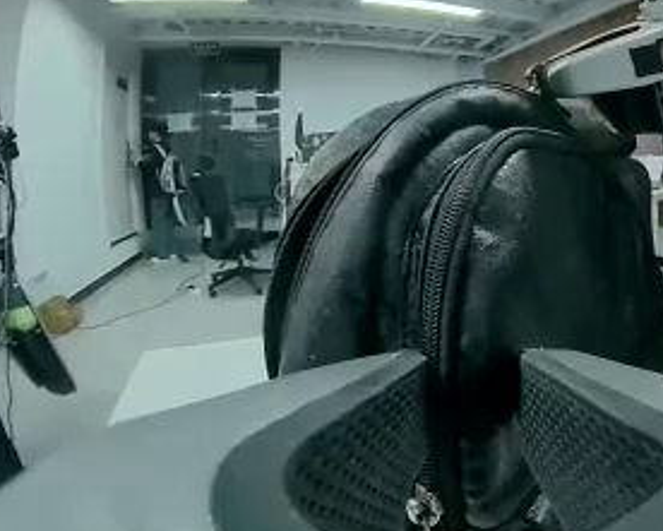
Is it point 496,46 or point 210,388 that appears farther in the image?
point 496,46

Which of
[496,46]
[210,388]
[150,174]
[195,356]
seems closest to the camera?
[210,388]

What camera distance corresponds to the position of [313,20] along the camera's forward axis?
3.680 metres

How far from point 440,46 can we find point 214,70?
291.8cm

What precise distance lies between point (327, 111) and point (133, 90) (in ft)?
8.062

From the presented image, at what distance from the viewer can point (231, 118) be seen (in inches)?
177.53

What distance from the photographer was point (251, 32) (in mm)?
3922

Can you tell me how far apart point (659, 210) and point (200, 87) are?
17.239 ft

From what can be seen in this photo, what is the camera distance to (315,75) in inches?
168.10

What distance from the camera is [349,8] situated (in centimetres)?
351.6

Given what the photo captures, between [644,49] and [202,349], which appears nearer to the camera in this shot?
[644,49]

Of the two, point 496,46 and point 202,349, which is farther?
point 496,46

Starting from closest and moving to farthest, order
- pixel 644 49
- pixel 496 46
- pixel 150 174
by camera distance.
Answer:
pixel 644 49, pixel 496 46, pixel 150 174

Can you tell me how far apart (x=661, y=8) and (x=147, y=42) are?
541.5cm

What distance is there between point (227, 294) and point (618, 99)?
3338mm

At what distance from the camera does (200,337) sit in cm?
255.1

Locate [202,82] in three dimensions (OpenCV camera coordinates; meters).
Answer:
(-1.727, -2.155, 4.372)

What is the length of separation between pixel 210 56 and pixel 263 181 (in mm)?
1714

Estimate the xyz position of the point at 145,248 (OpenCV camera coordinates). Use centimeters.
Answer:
(-238.7, -14.0, 485.7)

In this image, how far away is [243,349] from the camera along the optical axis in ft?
1.928

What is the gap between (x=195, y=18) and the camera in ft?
11.932

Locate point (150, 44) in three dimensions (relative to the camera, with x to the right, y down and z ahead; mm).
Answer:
(-2482, -2571, 4198)

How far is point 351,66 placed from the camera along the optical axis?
13.852ft
